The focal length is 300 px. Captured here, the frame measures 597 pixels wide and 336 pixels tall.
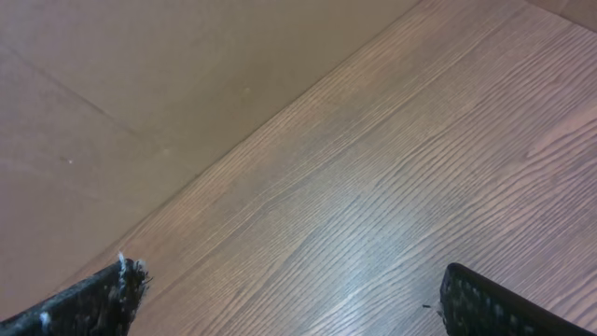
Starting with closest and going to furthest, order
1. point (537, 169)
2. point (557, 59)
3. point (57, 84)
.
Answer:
point (57, 84) < point (537, 169) < point (557, 59)

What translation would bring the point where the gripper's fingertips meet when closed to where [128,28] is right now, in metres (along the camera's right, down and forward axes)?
(-0.217, -0.214, 0.295)

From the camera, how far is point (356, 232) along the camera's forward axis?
1.691 feet

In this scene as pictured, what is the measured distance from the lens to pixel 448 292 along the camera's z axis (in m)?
0.091

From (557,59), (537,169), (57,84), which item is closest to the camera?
(57,84)

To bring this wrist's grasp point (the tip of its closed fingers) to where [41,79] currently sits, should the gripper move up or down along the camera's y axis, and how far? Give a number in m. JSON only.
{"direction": "up", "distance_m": 0.144}

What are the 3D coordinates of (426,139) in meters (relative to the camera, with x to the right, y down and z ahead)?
(0.234, -0.048, 0.540)

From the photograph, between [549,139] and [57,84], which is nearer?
[57,84]

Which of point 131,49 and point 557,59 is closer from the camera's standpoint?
point 131,49

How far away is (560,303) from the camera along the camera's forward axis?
0.402 m

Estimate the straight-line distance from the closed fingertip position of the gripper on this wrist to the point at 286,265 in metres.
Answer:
0.457

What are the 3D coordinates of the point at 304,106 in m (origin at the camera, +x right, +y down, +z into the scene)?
(0.019, -0.127, 0.644)

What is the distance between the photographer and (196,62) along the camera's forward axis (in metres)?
0.475

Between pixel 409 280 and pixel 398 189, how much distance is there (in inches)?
5.85

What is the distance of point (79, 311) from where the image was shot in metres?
0.067

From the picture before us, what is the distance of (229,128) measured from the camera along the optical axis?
0.613m

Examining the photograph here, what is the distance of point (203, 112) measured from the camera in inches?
21.77

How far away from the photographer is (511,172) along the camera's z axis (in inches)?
18.85

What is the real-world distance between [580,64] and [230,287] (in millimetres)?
717

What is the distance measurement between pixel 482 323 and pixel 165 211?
0.664 m

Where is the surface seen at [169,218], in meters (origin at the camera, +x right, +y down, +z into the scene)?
(-0.268, 0.111, 0.641)

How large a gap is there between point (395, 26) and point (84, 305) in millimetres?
724

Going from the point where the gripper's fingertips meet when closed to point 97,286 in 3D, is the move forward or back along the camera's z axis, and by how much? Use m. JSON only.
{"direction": "back", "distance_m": 0.021}

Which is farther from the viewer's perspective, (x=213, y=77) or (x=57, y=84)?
(x=213, y=77)

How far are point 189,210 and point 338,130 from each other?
348 mm

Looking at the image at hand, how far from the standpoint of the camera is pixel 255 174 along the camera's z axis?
0.620 metres

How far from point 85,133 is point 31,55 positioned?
0.130m
